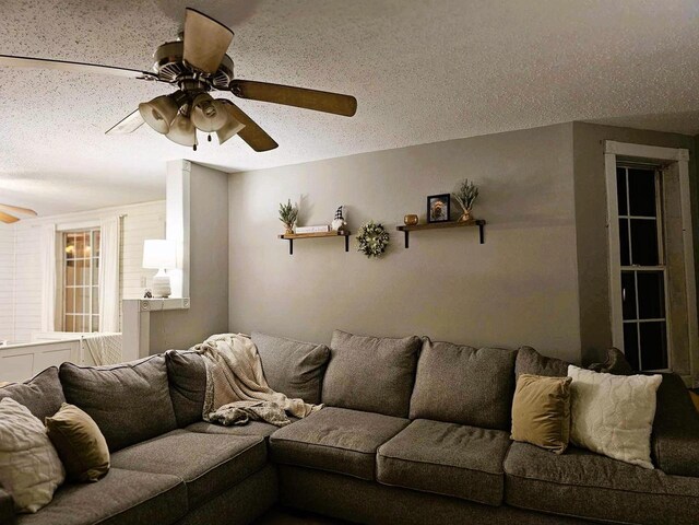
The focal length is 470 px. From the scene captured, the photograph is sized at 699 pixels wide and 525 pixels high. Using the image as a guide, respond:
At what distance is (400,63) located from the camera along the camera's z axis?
240cm

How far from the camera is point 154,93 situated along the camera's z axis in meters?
2.73

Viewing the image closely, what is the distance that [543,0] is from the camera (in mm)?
1855

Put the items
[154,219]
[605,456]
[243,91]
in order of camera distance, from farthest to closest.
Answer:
[154,219] > [605,456] > [243,91]

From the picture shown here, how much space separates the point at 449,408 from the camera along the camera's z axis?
124 inches

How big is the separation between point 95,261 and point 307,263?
4.17 meters

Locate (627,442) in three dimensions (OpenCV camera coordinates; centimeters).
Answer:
(144, 93, 243)

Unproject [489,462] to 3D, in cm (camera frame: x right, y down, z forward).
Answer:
(74, 105, 247)

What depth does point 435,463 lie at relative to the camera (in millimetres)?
2531

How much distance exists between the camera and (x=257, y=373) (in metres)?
3.81

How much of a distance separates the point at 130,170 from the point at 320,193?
187 centimetres

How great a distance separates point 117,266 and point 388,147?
4.37 metres

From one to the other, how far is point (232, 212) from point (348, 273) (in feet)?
4.75

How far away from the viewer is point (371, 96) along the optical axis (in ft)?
9.30

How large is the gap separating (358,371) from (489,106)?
207 cm

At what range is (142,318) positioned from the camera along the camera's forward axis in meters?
3.72

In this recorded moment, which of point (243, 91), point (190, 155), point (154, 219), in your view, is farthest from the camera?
point (154, 219)

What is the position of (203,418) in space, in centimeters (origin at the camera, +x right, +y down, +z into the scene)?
(-102, 109, 326)

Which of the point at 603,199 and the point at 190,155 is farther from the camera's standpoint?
the point at 190,155

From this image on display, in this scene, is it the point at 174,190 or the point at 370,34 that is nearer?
the point at 370,34

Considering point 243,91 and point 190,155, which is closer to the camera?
point 243,91

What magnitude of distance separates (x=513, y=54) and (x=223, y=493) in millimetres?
2768

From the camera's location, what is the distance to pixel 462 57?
92.4 inches
